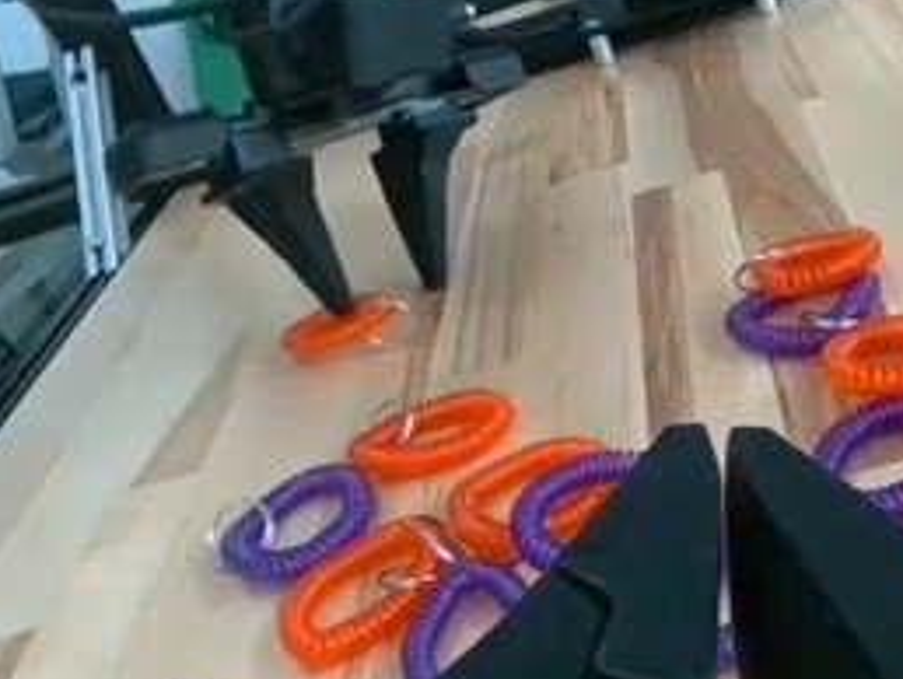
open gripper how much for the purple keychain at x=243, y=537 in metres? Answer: My estimate is 0.054 m.
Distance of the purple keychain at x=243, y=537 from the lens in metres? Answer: 0.383 m.
